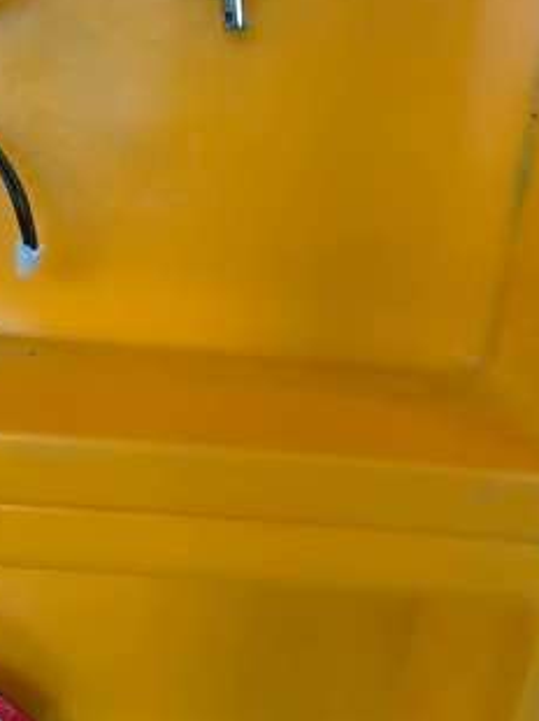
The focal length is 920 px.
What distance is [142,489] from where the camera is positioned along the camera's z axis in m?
0.187

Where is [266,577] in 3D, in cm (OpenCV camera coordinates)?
(-0.1, 4.6, 19.2)

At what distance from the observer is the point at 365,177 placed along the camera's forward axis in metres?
0.243

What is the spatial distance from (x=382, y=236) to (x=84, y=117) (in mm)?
81

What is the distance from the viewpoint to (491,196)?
0.249 meters

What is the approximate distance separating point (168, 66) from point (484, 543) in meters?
0.135

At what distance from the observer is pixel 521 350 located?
23.8cm

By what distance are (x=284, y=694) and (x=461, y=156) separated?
0.162m

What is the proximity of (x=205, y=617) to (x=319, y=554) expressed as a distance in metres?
0.086

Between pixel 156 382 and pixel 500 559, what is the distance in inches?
3.69

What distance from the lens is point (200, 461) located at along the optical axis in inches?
7.41

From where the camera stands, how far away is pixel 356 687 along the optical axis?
0.278 meters

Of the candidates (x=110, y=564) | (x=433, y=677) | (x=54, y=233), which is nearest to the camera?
(x=110, y=564)

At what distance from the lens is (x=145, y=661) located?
0.266m

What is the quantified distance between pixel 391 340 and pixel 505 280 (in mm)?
32

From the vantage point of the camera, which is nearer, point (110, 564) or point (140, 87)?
point (110, 564)

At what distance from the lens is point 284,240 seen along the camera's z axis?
9.58 inches

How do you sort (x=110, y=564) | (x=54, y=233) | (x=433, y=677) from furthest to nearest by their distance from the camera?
(x=433, y=677), (x=54, y=233), (x=110, y=564)

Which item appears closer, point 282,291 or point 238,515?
point 238,515

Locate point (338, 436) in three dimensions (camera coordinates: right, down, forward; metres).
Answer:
(0.015, 0.017, 0.207)

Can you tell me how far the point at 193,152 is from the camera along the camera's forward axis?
0.774ft

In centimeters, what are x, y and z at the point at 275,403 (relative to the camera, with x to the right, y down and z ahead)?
(0.1, 1.1, 23.0)

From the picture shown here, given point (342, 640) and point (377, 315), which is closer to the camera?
point (377, 315)
